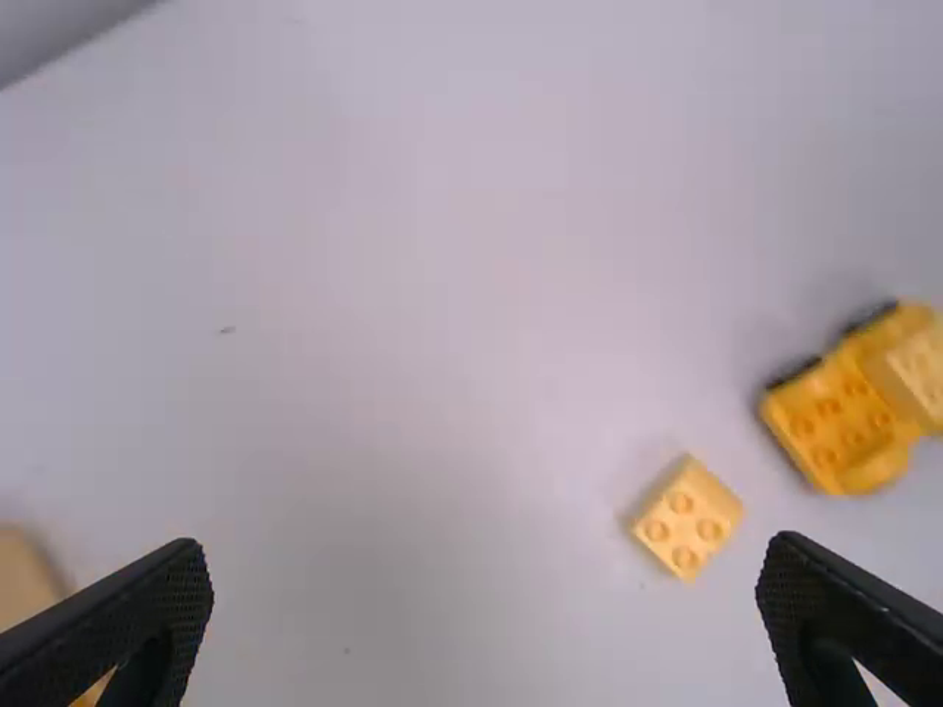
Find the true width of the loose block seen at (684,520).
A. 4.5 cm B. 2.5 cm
A

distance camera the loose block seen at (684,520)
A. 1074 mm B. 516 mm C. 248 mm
C

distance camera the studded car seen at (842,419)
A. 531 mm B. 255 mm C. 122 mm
B

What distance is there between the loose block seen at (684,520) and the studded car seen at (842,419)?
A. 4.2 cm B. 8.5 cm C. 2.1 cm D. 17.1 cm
B

